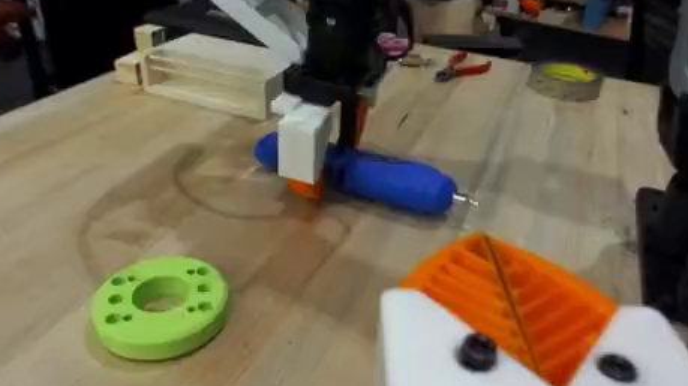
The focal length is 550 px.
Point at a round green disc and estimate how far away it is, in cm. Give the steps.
Location: (158, 307)
Edges: (90, 308), (225, 308)
Size in the image = 225 - 90 = 135 px
Real size ≈ 8.7 cm
Distance from the camera = focal length * real size / size in the image = 550 * 8.7 / 135 = 35.4 cm
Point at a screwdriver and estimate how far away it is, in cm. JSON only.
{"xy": [397, 183], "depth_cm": 49.6}
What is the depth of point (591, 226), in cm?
51.8
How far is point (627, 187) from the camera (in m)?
0.59
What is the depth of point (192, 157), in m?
0.58
